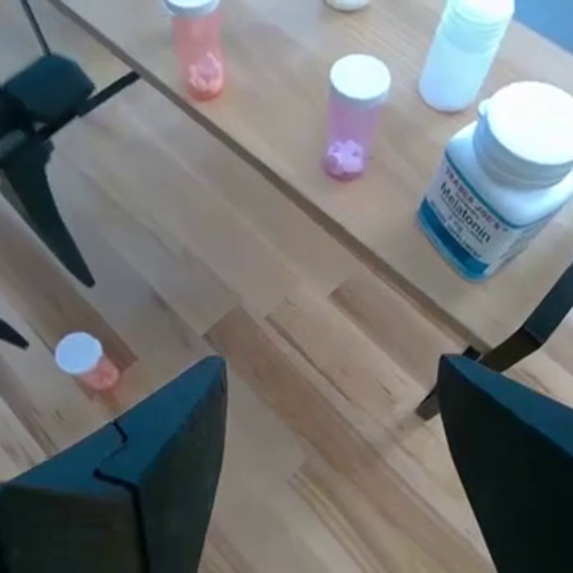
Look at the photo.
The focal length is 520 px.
(1) If you swept your eyes up from the bottom edge of the picture, which of the pale pink bottle at (81, 360) or the plain white bottle at (470, 31) would you come to first?
Solution: the pale pink bottle
(2) If the photo were rotated 180 degrees, which side of the pale pink bottle at (81, 360) would the plain white bottle at (470, 31) be on, right or left?
Solution: left
(3) Which side edge of the image is the plain white bottle at (470, 31) not nearer to than the pale pink bottle at (81, 360), right or left?
Solution: left
